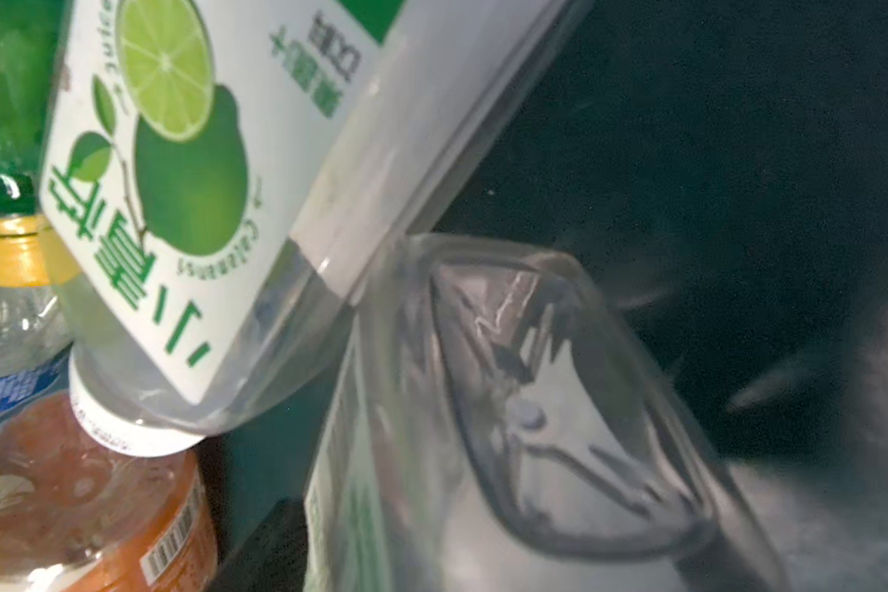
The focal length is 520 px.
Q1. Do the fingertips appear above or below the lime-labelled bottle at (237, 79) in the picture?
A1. below

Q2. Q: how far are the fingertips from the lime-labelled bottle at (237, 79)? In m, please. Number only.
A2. 0.079

